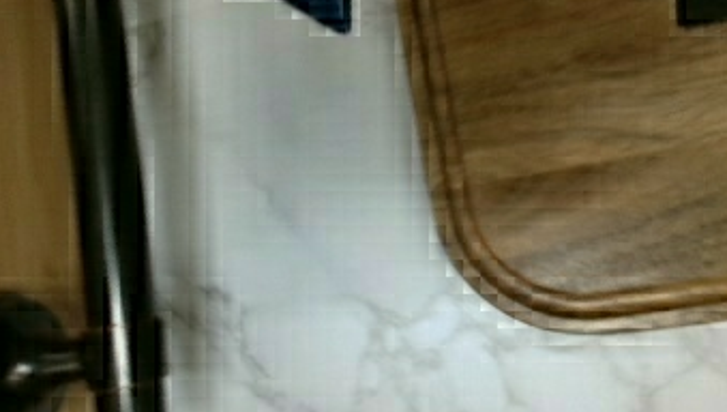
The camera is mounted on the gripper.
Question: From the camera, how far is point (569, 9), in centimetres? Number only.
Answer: 25.2

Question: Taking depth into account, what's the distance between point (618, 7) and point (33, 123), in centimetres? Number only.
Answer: 22.6

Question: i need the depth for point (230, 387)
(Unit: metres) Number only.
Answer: 0.295

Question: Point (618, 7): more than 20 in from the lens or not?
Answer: No.

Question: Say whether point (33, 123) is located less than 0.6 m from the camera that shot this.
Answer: Yes.

